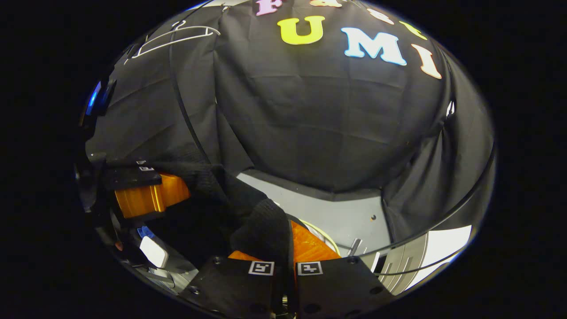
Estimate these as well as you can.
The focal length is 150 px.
Operator: Depth reading at the point at (221, 117)?
Robot: 0.852 m
Operator: Depth reading at the point at (228, 98)?
Robot: 0.803 m
Operator: Depth reading at the point at (383, 221)?
Robot: 0.860 m
Operator: Depth reading at the point at (386, 143)?
Robot: 0.687 m
Operator: Depth reading at the point at (242, 177)?
Robot: 1.181 m
Operator: Depth reading at the point at (309, 157)?
Robot: 0.922 m
